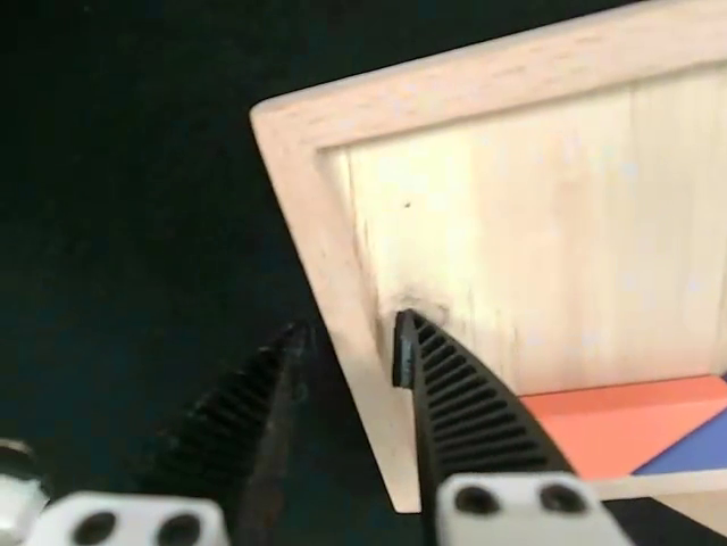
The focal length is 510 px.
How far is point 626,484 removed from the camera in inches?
5.52

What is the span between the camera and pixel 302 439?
15.2 centimetres

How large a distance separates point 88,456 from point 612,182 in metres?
0.168

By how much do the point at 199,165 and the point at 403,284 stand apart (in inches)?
2.16

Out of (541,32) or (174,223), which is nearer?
(541,32)

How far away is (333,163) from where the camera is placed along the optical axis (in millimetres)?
112

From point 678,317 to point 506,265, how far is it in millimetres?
45

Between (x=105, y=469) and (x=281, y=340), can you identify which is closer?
(x=281, y=340)

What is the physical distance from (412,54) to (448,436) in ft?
0.235

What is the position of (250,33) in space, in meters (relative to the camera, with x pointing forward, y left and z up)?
(0.099, 0.020, 0.044)

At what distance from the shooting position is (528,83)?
98 millimetres

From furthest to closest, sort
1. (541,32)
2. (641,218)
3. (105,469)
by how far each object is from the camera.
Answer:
(105,469) → (641,218) → (541,32)

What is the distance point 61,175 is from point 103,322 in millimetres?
40

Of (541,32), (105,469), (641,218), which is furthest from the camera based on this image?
(105,469)

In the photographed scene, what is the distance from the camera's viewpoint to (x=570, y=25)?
0.308ft

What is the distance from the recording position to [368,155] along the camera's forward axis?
112 mm

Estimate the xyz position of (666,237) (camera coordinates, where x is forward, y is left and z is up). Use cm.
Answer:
(11.8, -7.0, 0.6)

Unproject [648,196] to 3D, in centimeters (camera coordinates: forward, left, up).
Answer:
(11.3, -6.4, 1.5)

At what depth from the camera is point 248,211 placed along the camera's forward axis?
11.7 centimetres

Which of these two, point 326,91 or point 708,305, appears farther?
point 708,305

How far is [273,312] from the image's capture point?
129 millimetres

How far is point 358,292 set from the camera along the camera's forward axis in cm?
12.1

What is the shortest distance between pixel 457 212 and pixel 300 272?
0.040 meters
